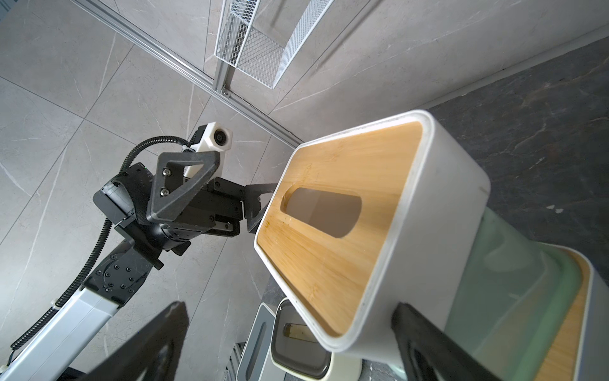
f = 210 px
At full length, the bamboo-lidded box @ [366, 233] measures close to 7 in.
Edge to edge, the bamboo-lidded box @ [366, 233] spans 5 in.
Measured from the camera, the bamboo-lidded box @ [366, 233] is 4 in away.
